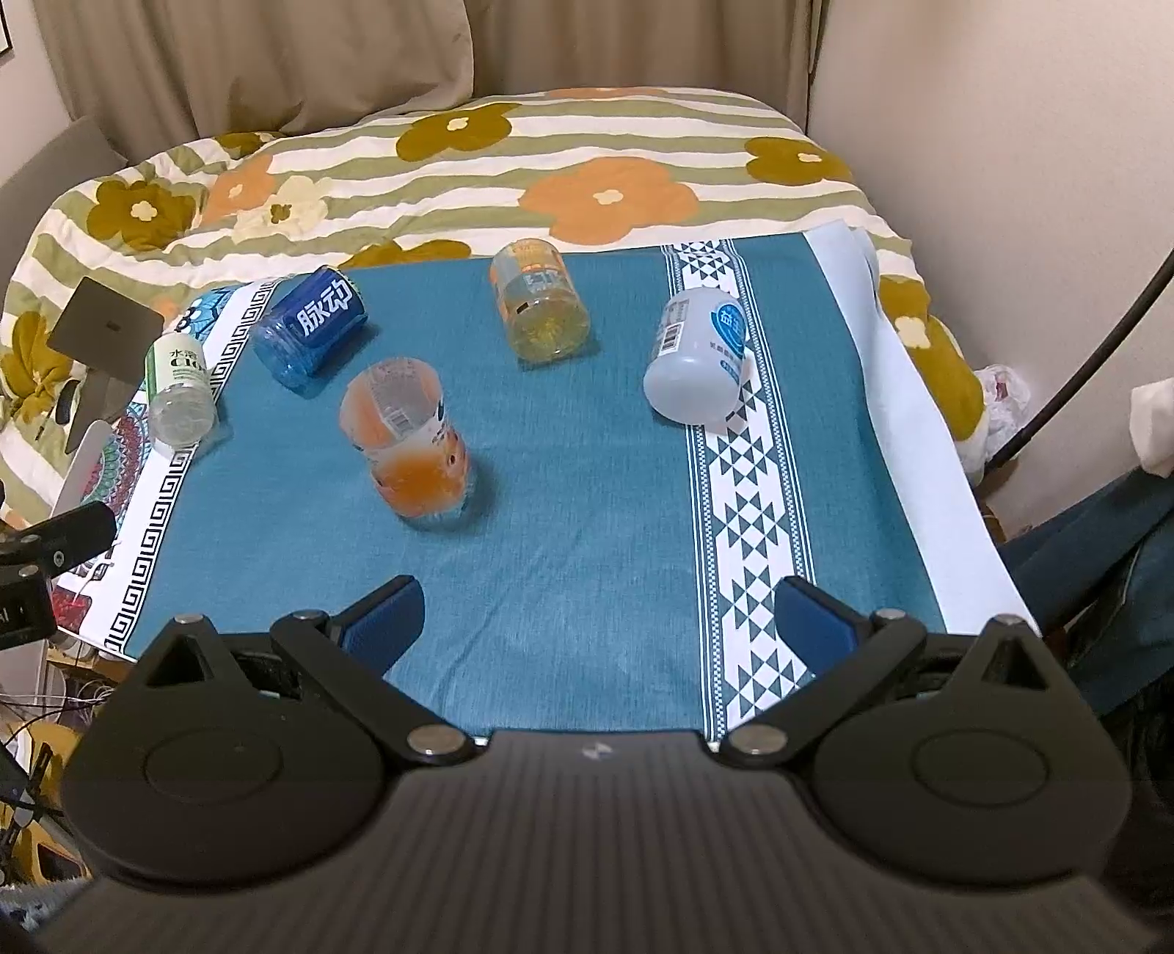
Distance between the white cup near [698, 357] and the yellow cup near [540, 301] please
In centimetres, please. Just about 11.0 cm.
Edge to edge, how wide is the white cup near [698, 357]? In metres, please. Somewhere near 0.059 m.
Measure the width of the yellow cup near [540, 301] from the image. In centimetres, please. Probably around 5.4 cm.
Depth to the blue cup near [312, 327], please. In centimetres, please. The depth is 36.5 cm.
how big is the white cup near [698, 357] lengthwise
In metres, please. 0.091 m, roughly.
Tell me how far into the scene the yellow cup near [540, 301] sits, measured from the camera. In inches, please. 13.7 in or so.
